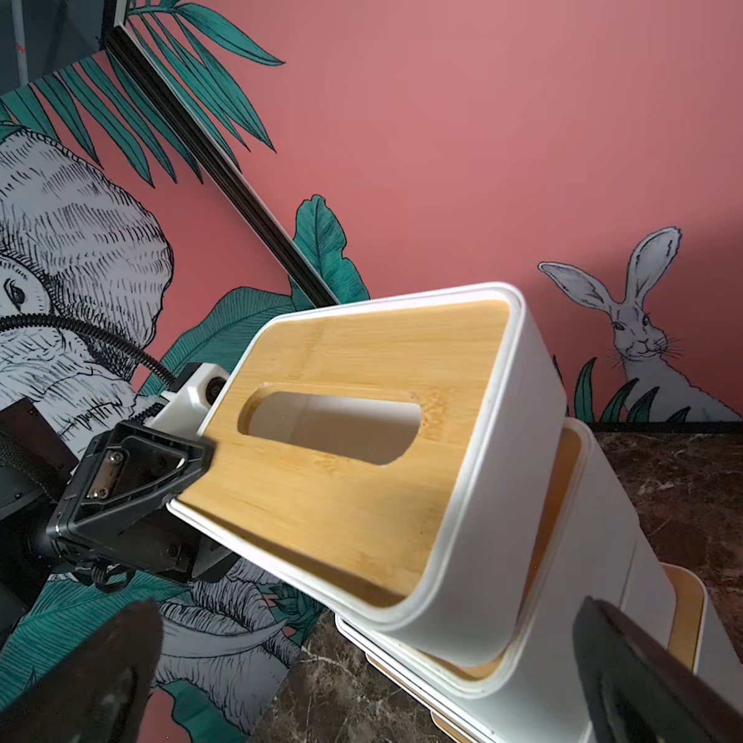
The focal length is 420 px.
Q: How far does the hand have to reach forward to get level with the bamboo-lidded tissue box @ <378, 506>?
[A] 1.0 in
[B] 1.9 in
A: B
